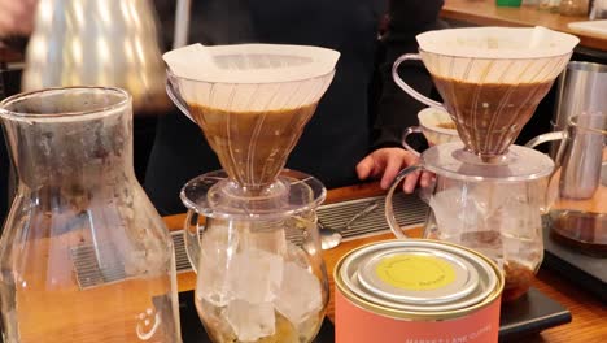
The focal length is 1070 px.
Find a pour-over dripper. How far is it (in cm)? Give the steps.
Location: (490, 79)
Endpoints: (407, 92), (568, 60)
Apparent span = √((568 − 407)² + (92 − 60)²) = 164 px
True span ≈ 12.2 cm
Distance = focal length × true span ÷ apparent span = 1070 × 12.2 ÷ 164 = 79.6 cm
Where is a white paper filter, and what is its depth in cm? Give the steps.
Location: (252, 76)
Endpoints: (171, 72), (332, 76)
Apparent span = √((332 − 171)² + (76 − 72)²) = 161 px
True span ≈ 10.9 cm
Distance = focal length × true span ÷ apparent span = 1070 × 10.9 ÷ 161 = 72.4 cm
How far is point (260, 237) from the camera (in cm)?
75.0
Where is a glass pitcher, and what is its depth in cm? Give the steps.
Location: (487, 208)
Endpoints: (414, 165), (542, 244)
Apparent span = √((542 − 414)² + (244 − 165)²) = 150 px
True span ≈ 11.7 cm
Distance = focal length × true span ÷ apparent span = 1070 × 11.7 ÷ 150 = 83.5 cm
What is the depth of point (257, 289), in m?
0.744
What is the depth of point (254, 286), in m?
0.743
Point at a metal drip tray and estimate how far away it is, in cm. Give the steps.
Location: (376, 217)
Endpoints: (321, 220), (428, 208)
Apparent span = √((428 − 321)² + (220 − 208)²) = 108 px
True span ≈ 10.7 cm
Distance = focal length × true span ÷ apparent span = 1070 × 10.7 ÷ 108 = 106.0 cm
